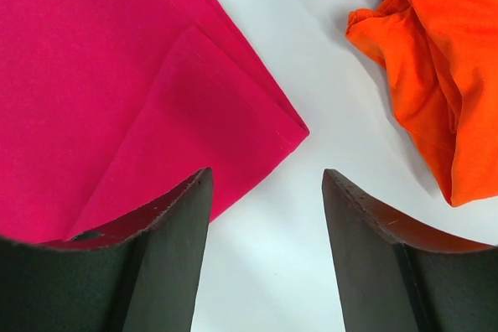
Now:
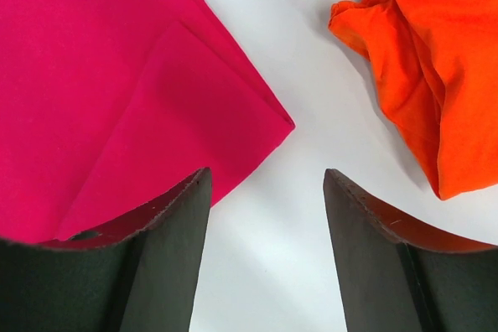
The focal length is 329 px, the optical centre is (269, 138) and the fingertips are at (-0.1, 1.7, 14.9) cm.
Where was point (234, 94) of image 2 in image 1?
[248, 99]
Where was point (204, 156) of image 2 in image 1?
[217, 161]
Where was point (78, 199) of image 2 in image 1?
[90, 202]
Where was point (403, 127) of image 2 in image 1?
[416, 135]
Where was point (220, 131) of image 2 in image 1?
[234, 136]
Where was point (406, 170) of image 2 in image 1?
[417, 177]
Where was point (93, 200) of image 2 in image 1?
[105, 203]
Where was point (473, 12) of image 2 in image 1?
[493, 25]
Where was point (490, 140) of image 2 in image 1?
out of view
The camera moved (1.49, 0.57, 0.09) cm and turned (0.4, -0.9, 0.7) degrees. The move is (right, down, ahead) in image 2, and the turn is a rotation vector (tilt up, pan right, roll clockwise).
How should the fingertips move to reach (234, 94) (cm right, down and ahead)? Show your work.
Match in image 1: (248, 99)
Lens distortion: small
With the camera's turn undone = (248, 99) rotated by (-0.4, 0.9, -0.7) degrees = (253, 102)
Shift in x = 253 − 234 = 19 px
Pixels from centre = 253 − 269 = -16 px
Depth = (focal length × move right − pixels from centre × move ahead) ÷ shift = (329 × 1.49 − (-16) × 0.09) ÷ 19 = (490.21 − (-1.44)) ÷ 19 = 491.65 ÷ 19 = 25.9 cm
Right of the camera = (x − centre x) × depth ÷ focal length = (234 − 269) × 25.9 ÷ 329 = -2.8 cm
Down from the camera = (y − centre y) × depth ÷ focal length = (94 − 138) × 25.9 ÷ 329 = -3.5 cm
Offset = (right, down, depth) − fingertips = (-2.8, -3.5, 25.9) − (-0.1, 1.7, 14.9) = (-2.7, -5.2, 11.0) cm
Between the fingers? no
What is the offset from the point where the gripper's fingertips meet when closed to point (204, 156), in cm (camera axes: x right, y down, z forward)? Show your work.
Match in image 1: (217, 161)
Lens distortion: small
With the camera's turn undone = (217, 161) rotated by (-0.4, 0.9, -0.7) degrees = (223, 164)
Shift in x = 223 − 204 = 19 px
Pixels from centre = 223 − 269 = -46 px
Depth = (focal length × move right − pixels from centre × move ahead) ÷ shift = (329 × 1.49 − (-46) × 0.09) ÷ 19 = (490.21 − (-4.14)) ÷ 19 = 494.35 ÷ 19 = 26.0 cm
Right of the camera = (x − centre x) × depth ÷ focal length = (204 − 269) × 26.0 ÷ 329 = -5.1 cm
Down from the camera = (y − centre y) × depth ÷ focal length = (156 − 138) × 26.0 ÷ 329 = 1.4 cm
Offset = (right, down, depth) − fingertips = (-5.1, 1.4, 26.0) − (-0.1, 1.7, 14.9) = (-5.0, -0.3, 11.1) cm
Between the fingers? no
